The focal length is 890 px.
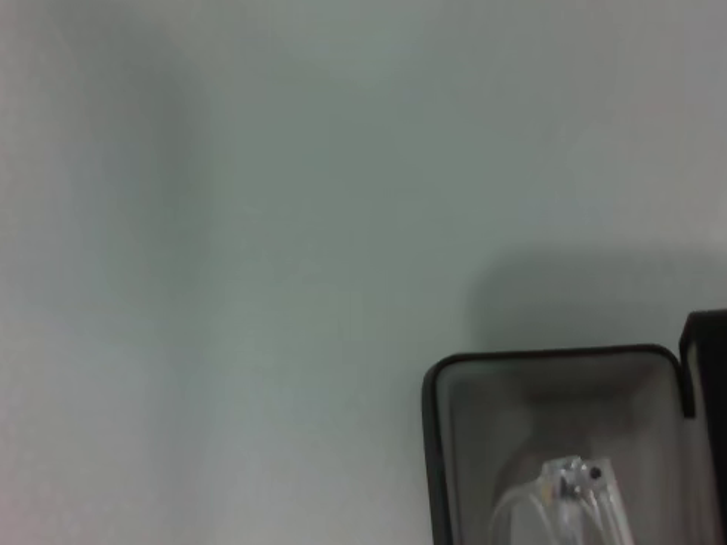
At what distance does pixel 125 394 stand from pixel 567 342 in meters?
0.124

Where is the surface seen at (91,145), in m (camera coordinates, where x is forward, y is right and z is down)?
(0.248, -0.076, -0.035)

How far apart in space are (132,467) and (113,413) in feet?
0.049

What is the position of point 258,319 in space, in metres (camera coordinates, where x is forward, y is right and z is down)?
(0.246, -0.029, 0.013)

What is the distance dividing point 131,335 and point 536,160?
12.7 cm

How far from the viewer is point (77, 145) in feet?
0.813

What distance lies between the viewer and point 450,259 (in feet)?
0.844

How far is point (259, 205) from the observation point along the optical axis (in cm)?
25.2

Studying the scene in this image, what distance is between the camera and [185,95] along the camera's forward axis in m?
0.255

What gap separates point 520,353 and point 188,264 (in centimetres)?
9.4

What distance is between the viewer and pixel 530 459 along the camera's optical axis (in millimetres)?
238

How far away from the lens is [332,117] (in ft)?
0.854

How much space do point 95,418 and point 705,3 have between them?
22.0cm

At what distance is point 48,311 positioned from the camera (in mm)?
238

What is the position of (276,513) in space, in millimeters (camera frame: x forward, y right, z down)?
(237, -23, 64)

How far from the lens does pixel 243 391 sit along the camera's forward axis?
242mm

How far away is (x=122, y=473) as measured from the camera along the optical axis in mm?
233

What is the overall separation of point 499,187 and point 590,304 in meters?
0.043
